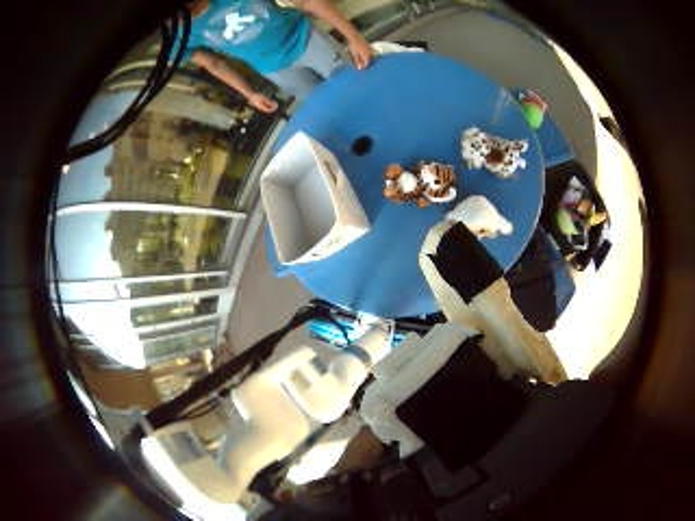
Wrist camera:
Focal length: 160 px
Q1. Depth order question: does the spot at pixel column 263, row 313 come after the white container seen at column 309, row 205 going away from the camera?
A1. yes

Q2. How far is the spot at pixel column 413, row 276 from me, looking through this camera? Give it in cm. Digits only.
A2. 41.7

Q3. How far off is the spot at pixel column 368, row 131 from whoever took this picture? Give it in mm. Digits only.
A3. 459

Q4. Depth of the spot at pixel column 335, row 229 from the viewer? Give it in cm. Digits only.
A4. 35.5

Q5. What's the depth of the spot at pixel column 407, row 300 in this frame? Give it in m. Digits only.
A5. 0.428

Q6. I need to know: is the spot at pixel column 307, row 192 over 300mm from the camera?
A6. yes

